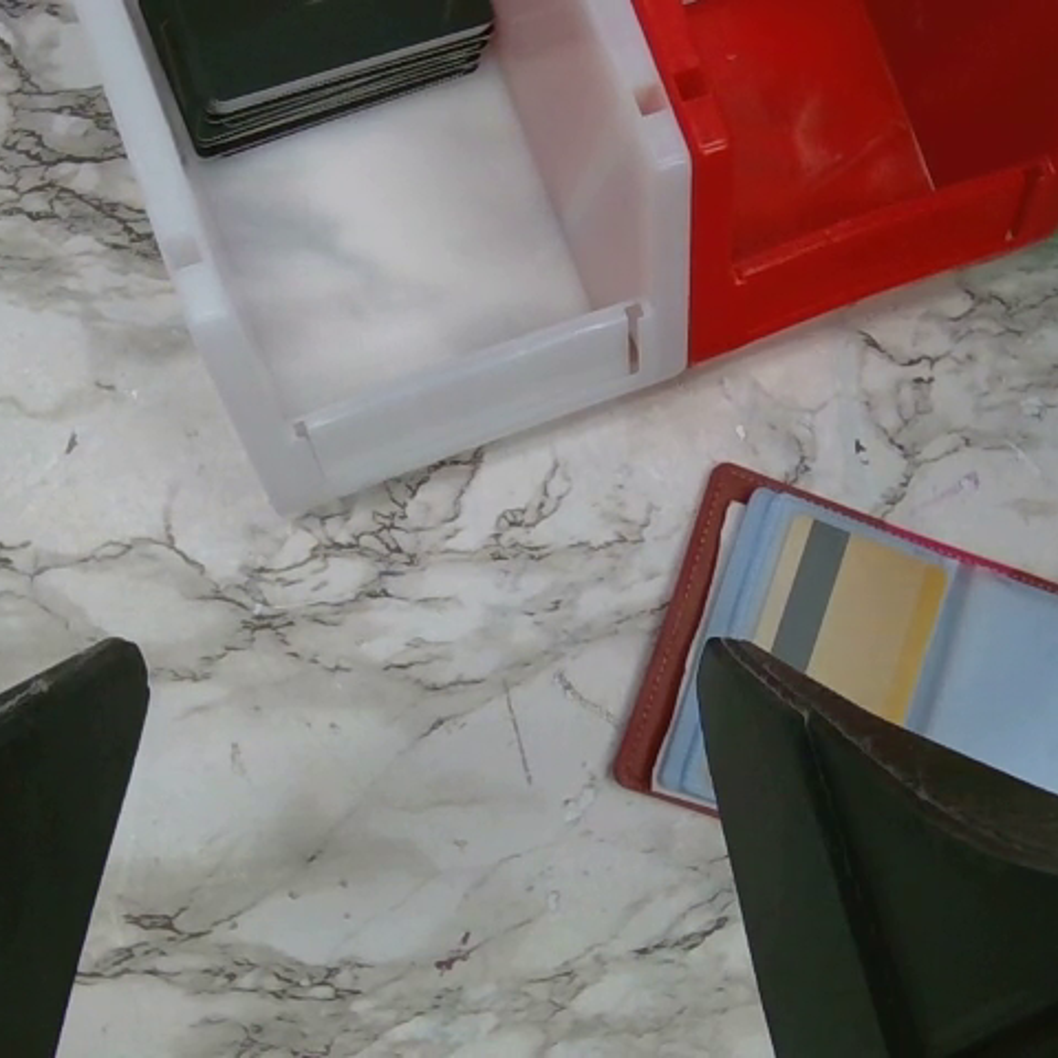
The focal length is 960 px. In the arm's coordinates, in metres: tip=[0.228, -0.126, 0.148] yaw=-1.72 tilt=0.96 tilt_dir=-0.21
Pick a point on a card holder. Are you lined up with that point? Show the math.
Card holder: pixel (1043, 662)
Where the gripper would land if lowered straight down: (402, 643)
Gap right in the picture ≈ 0.200 m
Gap up in the picture ≈ -0.006 m
Picture right, in the arm's axes = (cos(yaw), sin(yaw)) = (cos(-1.72), sin(-1.72)) = (-0.149, -0.989)
Picture up, in the arm's axes = (-sin(yaw), cos(yaw)) = (0.989, -0.149)
Move = gap right × picture right + gap up × picture up = 0.200 × (-0.149, -0.989) + (-0.006) × (0.989, -0.149) = (-0.036, -0.197) m
Goal = tip + move = (0.228, -0.126) + (-0.036, -0.197) = (0.192, -0.323) m
Length of the move = √((-0.036)² + (-0.197)²) = 0.200 m
Lined up (within 0.02 m)? 0.200 ≥ 0.02, so no
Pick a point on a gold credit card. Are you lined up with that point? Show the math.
Gold credit card: pixel (856, 594)
Where the gripper would land if lowered straight down: (402, 643)
Gap right in the picture ≈ 0.139 m
Gap up in the picture ≈ 0.015 m
Picture right, in the arm's axes = (cos(yaw), sin(yaw)) = (cos(-1.72), sin(-1.72)) = (-0.149, -0.989)
Picture up, in the arm's axes = (-sin(yaw), cos(yaw)) = (0.989, -0.149)
Move = gap right × picture right + gap up × picture up = 0.139 × (-0.149, -0.989) + 0.015 × (0.989, -0.149) = (-0.006, -0.140) m
Goal = tip + move = (0.228, -0.126) + (-0.006, -0.140) = (0.222, -0.266) m
Length of the move = √((-0.006)² + (-0.140)²) = 0.140 m
Lined up (within 0.02 m)? 0.140 ≥ 0.02, so no
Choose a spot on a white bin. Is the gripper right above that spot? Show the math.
White bin: pixel (426, 258)
Where the gripper would land if lowered straight down: (402, 643)
Gap right in the picture ≈ 0.007 m
Gap up in the picture ≈ 0.115 m
Picture right, in the arm's axes = (cos(yaw), sin(yaw)) = (cos(-1.72), sin(-1.72)) = (-0.149, -0.989)
Picture up, in the arm's axes = (-sin(yaw), cos(yaw)) = (0.989, -0.149)
Move = gap right × picture right + gap up × picture up = 0.007 × (-0.149, -0.989) + 0.115 × (0.989, -0.149) = (0.113, -0.024) m
Goal = tip + move = (0.228, -0.126) + (0.113, -0.024) = (0.341, -0.150) m
Length of the move = √(0.113² + (-0.024)²) = 0.116 m
Lined up (within 0.02 m)? 0.116 ≥ 0.02, so no
